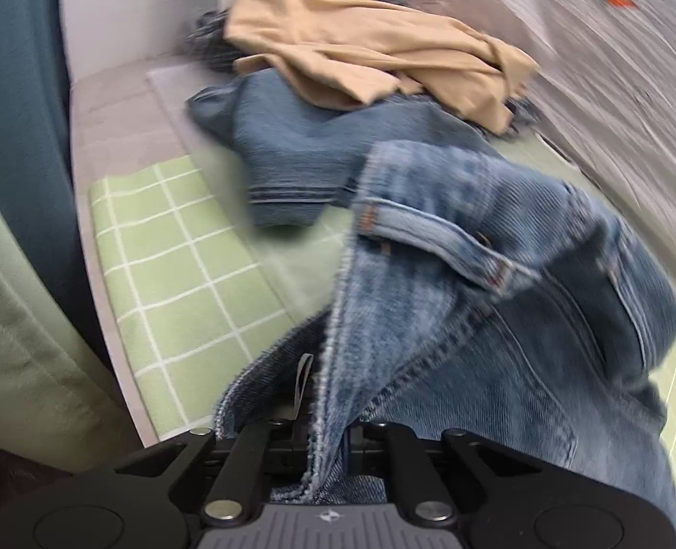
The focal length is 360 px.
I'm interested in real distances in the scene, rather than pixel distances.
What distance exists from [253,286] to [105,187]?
0.541 ft

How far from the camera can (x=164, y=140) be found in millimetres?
301

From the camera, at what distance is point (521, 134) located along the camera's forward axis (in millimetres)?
458

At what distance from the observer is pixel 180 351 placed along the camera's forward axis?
185 mm

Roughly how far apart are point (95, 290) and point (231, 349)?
107 mm

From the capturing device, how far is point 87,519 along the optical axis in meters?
0.042

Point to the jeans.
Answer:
[495,319]

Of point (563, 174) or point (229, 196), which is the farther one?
point (563, 174)

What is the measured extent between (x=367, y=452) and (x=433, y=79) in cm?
40.3

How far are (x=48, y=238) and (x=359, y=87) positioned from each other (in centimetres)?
28.5

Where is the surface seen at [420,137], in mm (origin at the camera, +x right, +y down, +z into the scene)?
(70, -118, 285)

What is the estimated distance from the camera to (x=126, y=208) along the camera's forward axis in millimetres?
240

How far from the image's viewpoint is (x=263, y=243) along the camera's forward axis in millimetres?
243

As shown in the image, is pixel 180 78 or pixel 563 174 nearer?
pixel 180 78

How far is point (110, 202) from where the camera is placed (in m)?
0.240

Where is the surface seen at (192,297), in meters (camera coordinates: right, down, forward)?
(-0.089, 0.013, 0.208)

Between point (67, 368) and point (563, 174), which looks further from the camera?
point (563, 174)

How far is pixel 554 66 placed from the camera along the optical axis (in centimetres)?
44.4
